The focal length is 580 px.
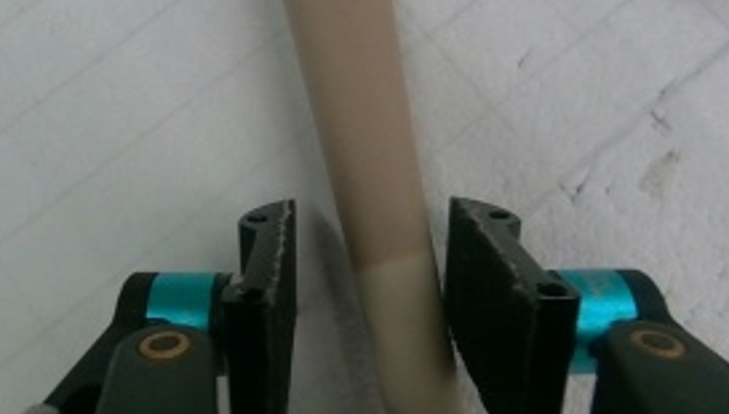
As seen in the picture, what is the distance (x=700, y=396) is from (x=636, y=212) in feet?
0.179

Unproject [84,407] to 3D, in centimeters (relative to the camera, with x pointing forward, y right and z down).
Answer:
(6.5, -3.3, 2.4)

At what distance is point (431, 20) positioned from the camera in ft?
0.383

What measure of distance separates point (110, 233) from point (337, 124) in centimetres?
4.9

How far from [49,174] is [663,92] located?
0.118m

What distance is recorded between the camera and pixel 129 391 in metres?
0.058

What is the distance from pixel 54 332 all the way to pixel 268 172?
0.161ft

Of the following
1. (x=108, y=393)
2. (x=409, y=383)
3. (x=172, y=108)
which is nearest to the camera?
(x=108, y=393)

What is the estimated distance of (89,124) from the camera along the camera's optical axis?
0.109 metres

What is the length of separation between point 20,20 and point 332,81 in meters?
0.071

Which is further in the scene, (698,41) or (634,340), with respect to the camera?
(698,41)

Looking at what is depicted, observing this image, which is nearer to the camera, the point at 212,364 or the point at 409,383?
the point at 212,364

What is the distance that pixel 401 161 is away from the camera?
0.092 meters

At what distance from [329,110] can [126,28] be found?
0.051 metres

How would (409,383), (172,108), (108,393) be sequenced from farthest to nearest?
(172,108) → (409,383) → (108,393)

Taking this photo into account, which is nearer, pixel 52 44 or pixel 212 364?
pixel 212 364

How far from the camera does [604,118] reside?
0.114 m

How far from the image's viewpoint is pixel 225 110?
0.111 meters

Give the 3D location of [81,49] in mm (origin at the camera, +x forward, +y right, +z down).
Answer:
(112, -57, -32)

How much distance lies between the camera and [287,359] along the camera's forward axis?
3.09 inches

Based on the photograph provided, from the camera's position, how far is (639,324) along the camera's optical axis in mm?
73

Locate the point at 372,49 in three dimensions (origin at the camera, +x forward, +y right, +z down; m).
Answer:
(0.092, 0.001, -0.024)

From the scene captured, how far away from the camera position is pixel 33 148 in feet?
0.353
